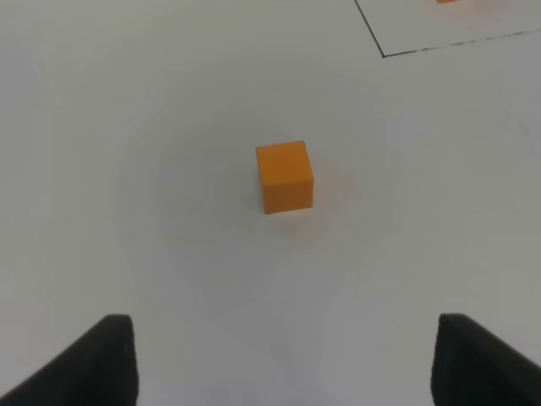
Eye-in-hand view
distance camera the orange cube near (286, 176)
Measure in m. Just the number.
0.373
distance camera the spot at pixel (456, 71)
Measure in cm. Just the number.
49.7
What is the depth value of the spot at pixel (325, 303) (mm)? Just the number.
354
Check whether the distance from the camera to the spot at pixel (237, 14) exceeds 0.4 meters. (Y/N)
Y
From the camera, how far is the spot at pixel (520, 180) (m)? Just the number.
0.416
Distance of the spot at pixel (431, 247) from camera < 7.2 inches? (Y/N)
N
